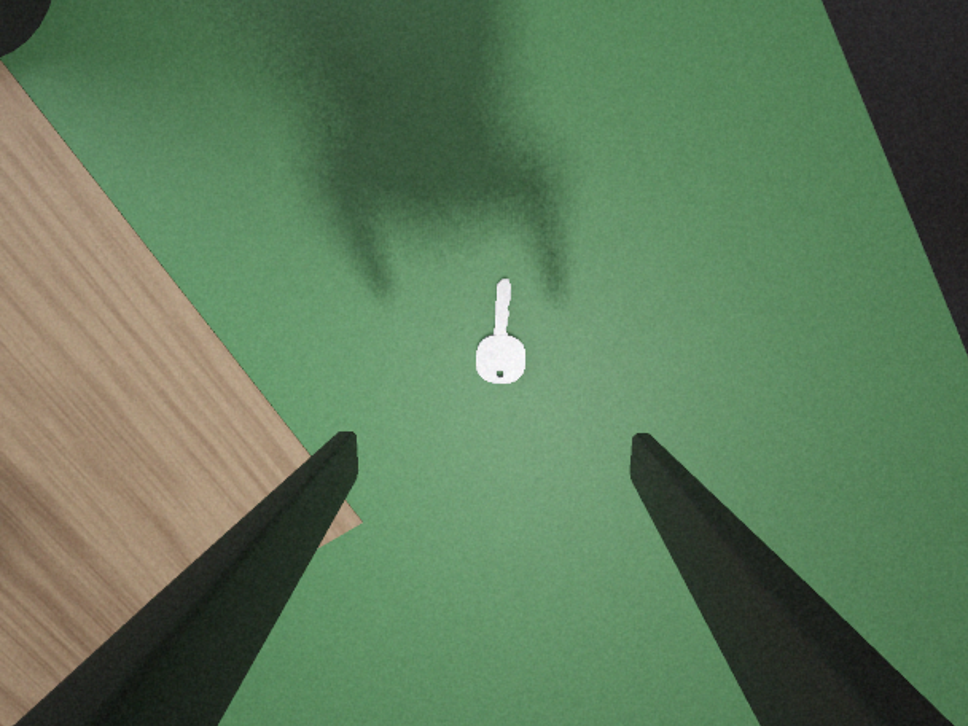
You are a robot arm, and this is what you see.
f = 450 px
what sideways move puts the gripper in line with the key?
Right 2 mm.
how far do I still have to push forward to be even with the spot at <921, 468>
Around 100 mm.
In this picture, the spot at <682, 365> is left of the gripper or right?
Right.
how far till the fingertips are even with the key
Around 96 mm.
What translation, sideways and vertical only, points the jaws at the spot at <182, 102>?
Left 130 mm, up 112 mm.
